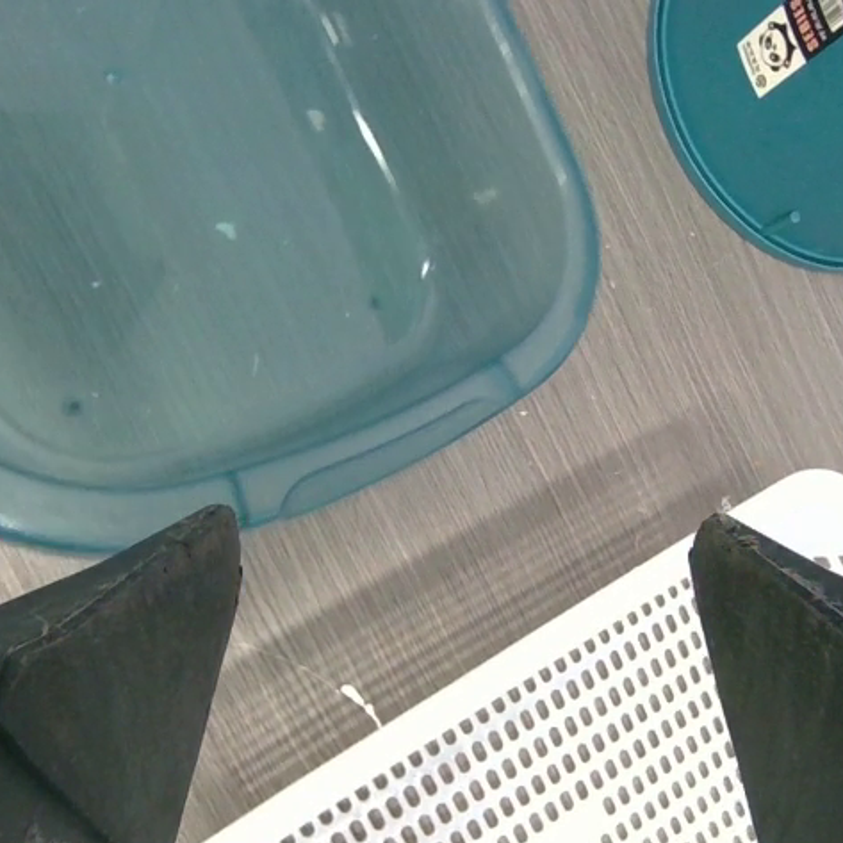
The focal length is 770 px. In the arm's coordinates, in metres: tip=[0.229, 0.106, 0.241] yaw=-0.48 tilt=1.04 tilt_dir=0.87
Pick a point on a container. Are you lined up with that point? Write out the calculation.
Container: pixel (164, 248)
Where the gripper would land if lowered straight down: (295, 532)
Error right in the picture ≈ -0.063 m
Error up in the picture ≈ 0.128 m
Picture right, in the arm's axes = (cos(yaw), sin(yaw)) = (cos(-0.48), sin(-0.48)) = (0.887, -0.462)
Picture up, in the arm's axes = (-sin(yaw), cos(yaw)) = (0.462, 0.887)
Move = error right × picture right + error up × picture up = -0.063 × (0.887, -0.462) + 0.128 × (0.462, 0.887) = (0.003, 0.143) m
New position = tip + move = (0.229, 0.106) + (0.003, 0.143) = (0.232, 0.249) m
Distance to move = √(0.003² + 0.143²) = 0.143 m
Lined up (within 0.02 m)? 0.143 ≥ 0.02, so no
